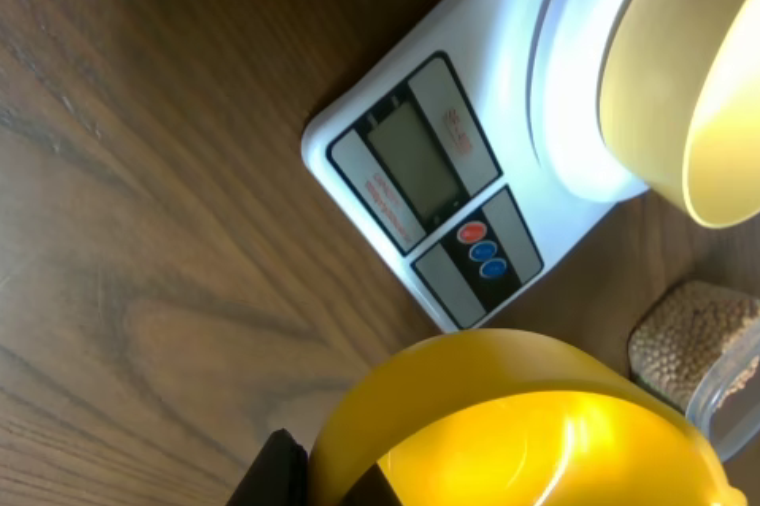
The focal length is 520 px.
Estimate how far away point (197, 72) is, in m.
0.166
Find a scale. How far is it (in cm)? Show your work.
Position in the image: (467, 168)
Opposite edges: (370, 242), (610, 39)
Apparent size = sqrt((610 - 370)**2 + (242 - 39)**2) = 314 px
True size ~ 11.8 cm
Distance from the camera = focal length * true size / apparent size = 520 * 11.8 / 314 = 19.5 cm
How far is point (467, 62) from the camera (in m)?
0.185
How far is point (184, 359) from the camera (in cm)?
21.7
